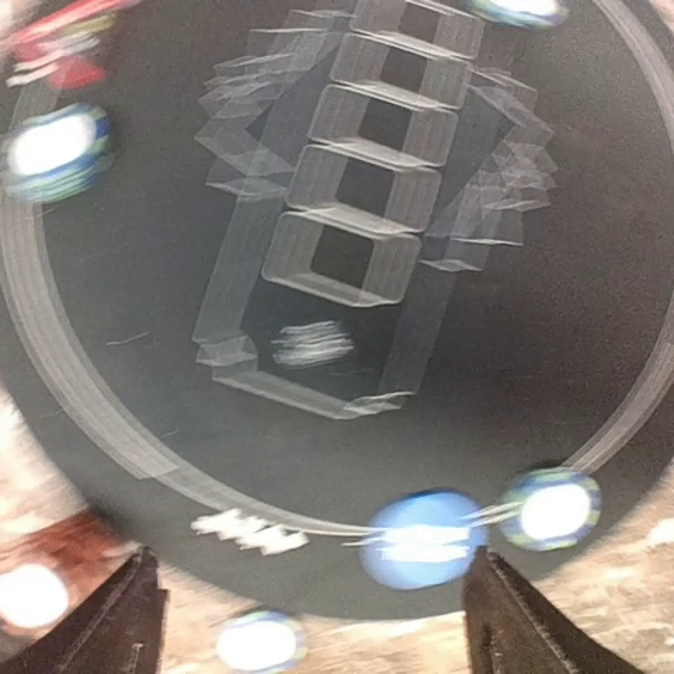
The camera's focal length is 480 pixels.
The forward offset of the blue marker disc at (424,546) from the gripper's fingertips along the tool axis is 0.083 m.
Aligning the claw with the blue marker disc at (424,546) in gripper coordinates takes 0.052 m to the right and 0.091 m down.
